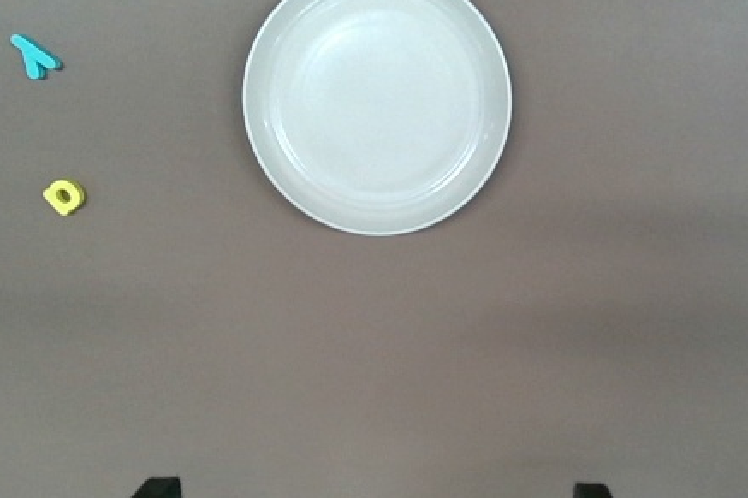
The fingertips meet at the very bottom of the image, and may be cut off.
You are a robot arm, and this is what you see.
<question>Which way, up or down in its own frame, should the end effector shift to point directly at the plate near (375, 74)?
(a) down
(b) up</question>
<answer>(b) up</answer>
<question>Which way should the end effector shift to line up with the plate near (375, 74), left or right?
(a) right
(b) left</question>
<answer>(b) left</answer>
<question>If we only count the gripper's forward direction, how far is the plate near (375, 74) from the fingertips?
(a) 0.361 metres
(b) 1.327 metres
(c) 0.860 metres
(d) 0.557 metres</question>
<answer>(a) 0.361 metres</answer>
